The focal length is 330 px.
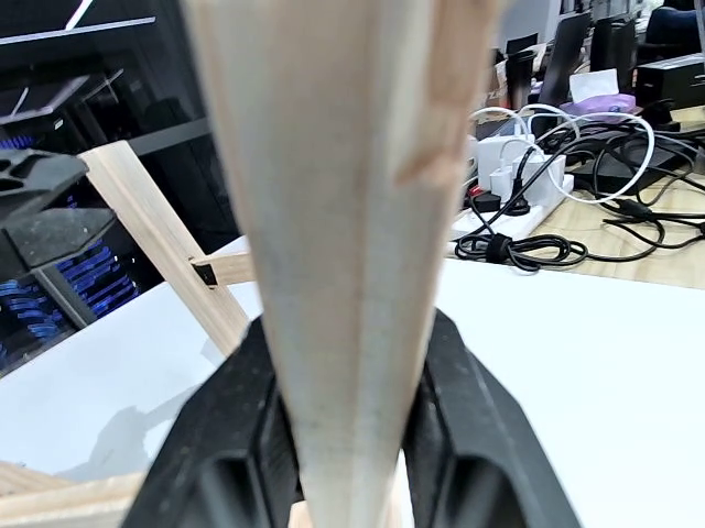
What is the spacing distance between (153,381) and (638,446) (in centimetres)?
43.7

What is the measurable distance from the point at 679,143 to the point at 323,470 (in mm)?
740

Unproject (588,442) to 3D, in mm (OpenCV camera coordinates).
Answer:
(153, 103, 216)

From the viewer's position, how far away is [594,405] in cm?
23.6

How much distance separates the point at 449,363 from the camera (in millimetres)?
64

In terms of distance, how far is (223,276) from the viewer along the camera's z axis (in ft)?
0.73

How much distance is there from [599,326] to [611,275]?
0.10 metres

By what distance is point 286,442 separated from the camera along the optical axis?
65 mm

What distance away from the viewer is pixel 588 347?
27.7 cm

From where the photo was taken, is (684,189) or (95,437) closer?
(95,437)

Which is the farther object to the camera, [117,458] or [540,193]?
[540,193]

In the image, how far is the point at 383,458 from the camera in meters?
0.07

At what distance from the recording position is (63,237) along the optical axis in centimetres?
19.5

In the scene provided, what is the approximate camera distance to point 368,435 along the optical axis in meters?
0.07

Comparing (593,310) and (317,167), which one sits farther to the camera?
(593,310)

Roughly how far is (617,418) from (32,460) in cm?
50.5

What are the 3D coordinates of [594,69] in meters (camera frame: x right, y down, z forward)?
(0.596, -0.527, 0.817)

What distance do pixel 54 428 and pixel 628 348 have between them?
1.803 ft

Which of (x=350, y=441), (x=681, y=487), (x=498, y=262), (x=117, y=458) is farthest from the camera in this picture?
(x=498, y=262)

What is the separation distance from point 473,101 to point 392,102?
0.01 m

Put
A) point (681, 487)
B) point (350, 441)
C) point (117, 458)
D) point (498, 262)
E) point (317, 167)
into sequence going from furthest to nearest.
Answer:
point (498, 262)
point (117, 458)
point (681, 487)
point (350, 441)
point (317, 167)

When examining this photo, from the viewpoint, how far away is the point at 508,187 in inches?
18.73

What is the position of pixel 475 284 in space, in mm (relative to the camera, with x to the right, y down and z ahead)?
(141, 1, 383)
